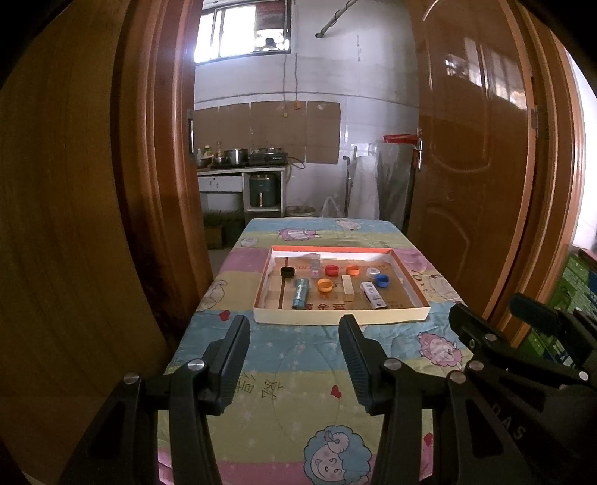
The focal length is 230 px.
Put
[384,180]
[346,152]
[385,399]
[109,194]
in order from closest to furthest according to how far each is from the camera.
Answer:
[385,399], [109,194], [384,180], [346,152]

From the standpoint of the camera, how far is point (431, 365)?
0.878ft

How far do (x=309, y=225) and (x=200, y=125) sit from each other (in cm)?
204.6

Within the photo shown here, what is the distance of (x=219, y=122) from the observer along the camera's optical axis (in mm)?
1938

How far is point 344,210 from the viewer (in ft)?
7.151

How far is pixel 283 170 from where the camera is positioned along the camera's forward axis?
5.522ft

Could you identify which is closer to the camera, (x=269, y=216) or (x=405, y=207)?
(x=405, y=207)

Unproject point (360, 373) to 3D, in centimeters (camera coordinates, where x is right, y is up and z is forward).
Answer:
(2.5, -4.4, 7.9)

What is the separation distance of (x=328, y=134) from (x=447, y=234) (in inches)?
65.63

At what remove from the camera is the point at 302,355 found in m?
0.303

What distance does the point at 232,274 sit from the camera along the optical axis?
1.579 feet

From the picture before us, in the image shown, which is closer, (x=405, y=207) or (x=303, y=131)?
(x=405, y=207)

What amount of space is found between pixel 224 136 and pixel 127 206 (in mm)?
2169

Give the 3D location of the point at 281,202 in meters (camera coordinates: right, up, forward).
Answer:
(-0.125, 0.492, 1.887)

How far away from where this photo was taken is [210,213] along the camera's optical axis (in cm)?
211.9

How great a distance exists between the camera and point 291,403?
0.773 feet

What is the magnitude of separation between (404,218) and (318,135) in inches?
49.17

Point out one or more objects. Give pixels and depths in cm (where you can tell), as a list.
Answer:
- shallow cardboard tray [337, 317]
- pastel cartoon quilt [298, 373]: 27.6 cm
- teal tube [300, 294]: 40.4 cm
- small white box [374, 294]: 40.3 cm
- cream block [349, 288]: 43.7 cm
